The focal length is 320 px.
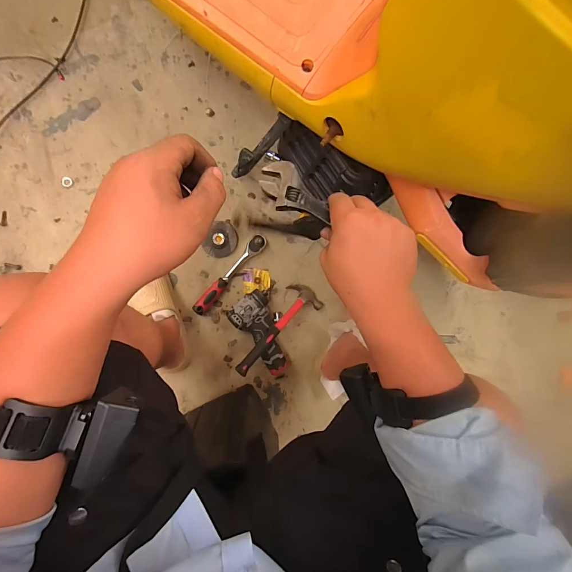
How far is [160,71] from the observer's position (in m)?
0.827

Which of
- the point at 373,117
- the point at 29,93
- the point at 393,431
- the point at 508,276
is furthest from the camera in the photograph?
the point at 29,93

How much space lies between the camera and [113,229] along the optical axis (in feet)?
0.704

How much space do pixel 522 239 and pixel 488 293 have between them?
0.587 m

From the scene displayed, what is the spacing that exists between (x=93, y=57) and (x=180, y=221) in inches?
34.04

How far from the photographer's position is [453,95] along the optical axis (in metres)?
0.362

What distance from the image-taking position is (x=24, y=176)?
757 mm

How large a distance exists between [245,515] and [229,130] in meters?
0.841

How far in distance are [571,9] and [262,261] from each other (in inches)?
26.75

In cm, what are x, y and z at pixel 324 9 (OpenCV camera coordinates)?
(6.2, -45.6, 56.4)

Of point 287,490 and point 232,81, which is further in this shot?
point 232,81

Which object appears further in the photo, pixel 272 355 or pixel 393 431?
pixel 272 355

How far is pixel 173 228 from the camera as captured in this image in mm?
223

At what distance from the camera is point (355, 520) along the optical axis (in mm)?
357

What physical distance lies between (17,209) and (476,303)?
4.283 feet

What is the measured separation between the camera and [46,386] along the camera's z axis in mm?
205

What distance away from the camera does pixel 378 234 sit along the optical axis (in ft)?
1.011

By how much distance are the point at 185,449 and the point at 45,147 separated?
80.7cm

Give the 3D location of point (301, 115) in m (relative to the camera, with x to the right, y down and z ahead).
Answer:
(0.027, -0.308, 0.608)

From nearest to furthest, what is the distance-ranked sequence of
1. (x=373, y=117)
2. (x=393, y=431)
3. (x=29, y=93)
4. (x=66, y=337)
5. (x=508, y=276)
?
(x=66, y=337), (x=393, y=431), (x=373, y=117), (x=508, y=276), (x=29, y=93)

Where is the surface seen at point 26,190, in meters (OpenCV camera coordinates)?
(-0.620, -0.226, 0.758)

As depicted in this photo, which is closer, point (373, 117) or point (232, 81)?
point (373, 117)

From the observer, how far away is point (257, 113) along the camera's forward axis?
86.4 cm
